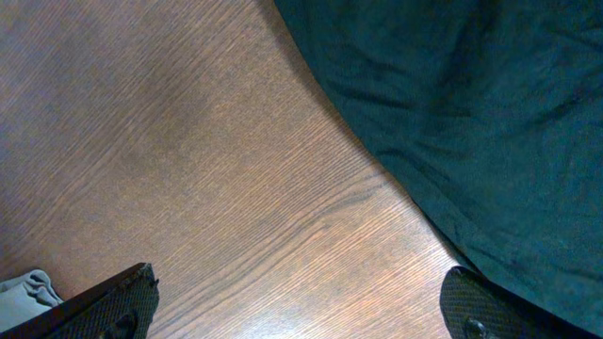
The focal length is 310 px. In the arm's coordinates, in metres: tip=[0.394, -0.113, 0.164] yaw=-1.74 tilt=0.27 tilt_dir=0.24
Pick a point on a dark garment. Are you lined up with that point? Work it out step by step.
Dark garment: pixel (459, 79)
Spot straight below the gripper: (321, 172)
Offset right in the picture ≈ 0.106 m
Offset up in the picture ≈ 0.077 m
Picture right, in the arm's axes = (cos(yaw), sin(yaw)) = (cos(-1.74), sin(-1.74)) = (-0.168, -0.986)
Picture up, in the arm's axes = (-sin(yaw), cos(yaw)) = (0.986, -0.168)
Move = offset right × picture right + offset up × picture up = 0.106 × (-0.168, -0.986) + 0.077 × (0.986, -0.168) = (0.058, -0.117) m
Goal = tip + move = (0.394, -0.113) + (0.058, -0.117) = (0.452, -0.230) m
Distance to move = √(0.058² + (-0.117)²) = 0.131 m
Lined up (within 0.02 m)? 0.131 ≥ 0.02, so no
